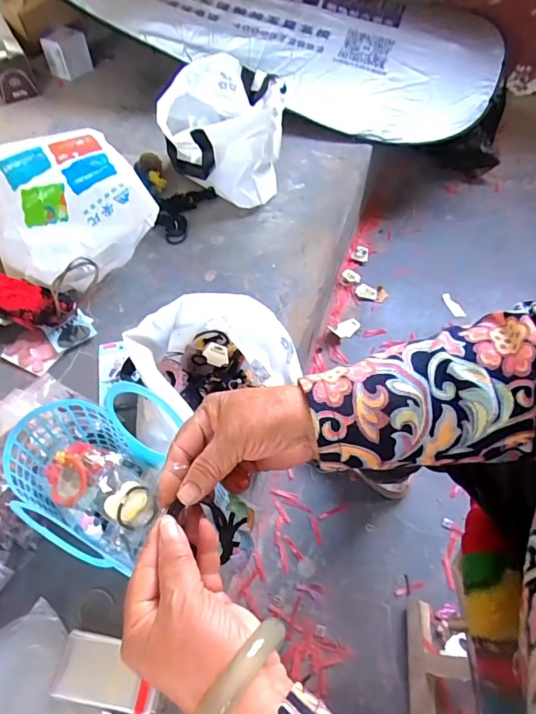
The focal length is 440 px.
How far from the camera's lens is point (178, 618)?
0.775ft

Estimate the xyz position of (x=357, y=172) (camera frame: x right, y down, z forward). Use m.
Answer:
(0.218, -0.451, 1.098)

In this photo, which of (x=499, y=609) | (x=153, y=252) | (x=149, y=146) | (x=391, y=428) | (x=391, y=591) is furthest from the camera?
(x=149, y=146)

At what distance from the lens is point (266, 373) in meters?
0.681

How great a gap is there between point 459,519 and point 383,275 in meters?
0.613

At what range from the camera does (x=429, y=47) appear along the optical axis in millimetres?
1361

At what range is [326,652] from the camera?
0.676m

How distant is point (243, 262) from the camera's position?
90.2 centimetres

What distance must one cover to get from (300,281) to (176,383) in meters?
0.350

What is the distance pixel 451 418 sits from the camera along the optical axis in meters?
0.322

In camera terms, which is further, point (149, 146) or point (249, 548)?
point (149, 146)

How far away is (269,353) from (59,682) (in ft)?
1.557

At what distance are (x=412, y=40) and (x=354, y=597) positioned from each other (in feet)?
4.941

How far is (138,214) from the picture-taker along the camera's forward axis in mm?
831

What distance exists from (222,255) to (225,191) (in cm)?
19.1

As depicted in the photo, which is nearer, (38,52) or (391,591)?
(391,591)

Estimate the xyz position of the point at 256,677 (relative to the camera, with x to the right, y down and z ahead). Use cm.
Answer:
(-0.6, 16.7, 22.8)

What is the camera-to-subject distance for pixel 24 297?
2.622ft

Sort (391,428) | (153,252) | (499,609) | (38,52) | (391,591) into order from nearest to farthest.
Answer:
(391,428), (499,609), (391,591), (153,252), (38,52)

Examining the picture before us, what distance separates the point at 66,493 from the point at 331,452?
14.61 inches

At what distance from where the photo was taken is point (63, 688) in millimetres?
493

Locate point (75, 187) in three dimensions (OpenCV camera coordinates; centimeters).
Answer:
(-36.7, -32.2, 84.2)

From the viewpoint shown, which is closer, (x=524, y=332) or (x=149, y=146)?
(x=524, y=332)
